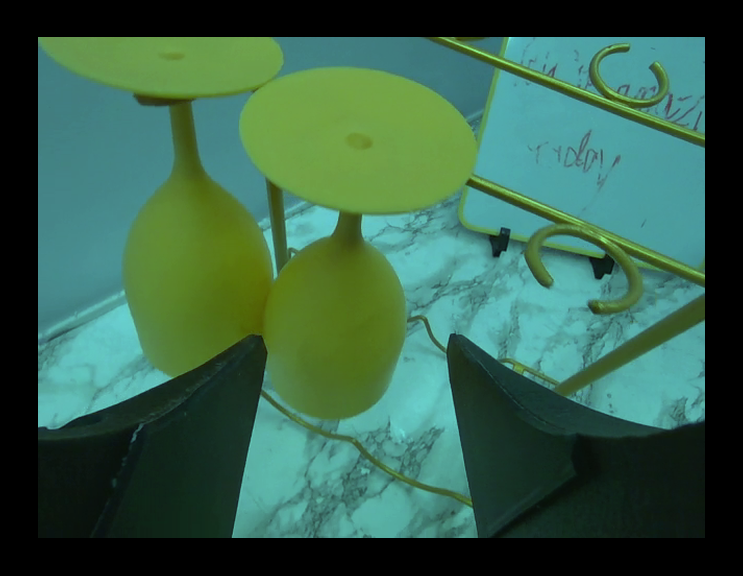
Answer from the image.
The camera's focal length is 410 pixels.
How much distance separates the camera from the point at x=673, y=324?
7.7 inches

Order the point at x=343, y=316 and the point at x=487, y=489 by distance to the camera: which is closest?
The point at x=487, y=489

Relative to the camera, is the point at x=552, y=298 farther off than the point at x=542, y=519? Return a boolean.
True

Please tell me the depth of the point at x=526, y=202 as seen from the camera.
5.4 inches

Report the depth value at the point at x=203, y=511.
3.8 inches

